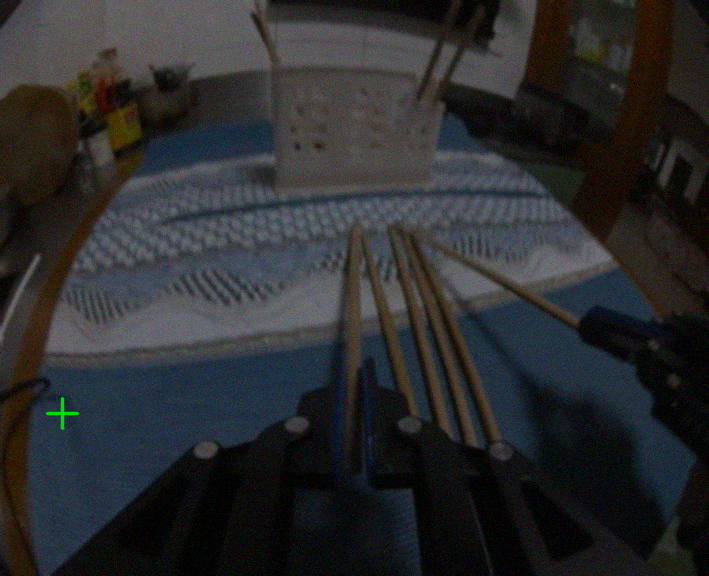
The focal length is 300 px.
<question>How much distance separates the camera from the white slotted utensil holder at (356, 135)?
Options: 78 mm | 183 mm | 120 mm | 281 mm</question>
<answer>281 mm</answer>
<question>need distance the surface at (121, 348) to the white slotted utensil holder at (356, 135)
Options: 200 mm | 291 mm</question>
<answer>291 mm</answer>
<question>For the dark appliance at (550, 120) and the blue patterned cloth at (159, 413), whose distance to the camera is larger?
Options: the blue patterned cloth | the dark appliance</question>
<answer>the dark appliance</answer>
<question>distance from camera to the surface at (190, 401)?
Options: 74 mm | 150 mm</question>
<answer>150 mm</answer>
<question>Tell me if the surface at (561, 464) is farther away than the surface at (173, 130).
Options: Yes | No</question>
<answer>No</answer>
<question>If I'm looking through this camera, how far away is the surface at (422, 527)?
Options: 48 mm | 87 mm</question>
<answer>48 mm</answer>
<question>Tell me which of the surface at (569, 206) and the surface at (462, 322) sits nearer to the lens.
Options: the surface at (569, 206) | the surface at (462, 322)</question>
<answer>the surface at (462, 322)</answer>
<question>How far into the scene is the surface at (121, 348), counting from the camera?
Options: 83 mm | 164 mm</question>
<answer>164 mm</answer>
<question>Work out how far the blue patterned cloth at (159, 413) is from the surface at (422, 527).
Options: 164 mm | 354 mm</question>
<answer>164 mm</answer>
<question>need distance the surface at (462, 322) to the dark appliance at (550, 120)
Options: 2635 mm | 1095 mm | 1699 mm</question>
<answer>1095 mm</answer>
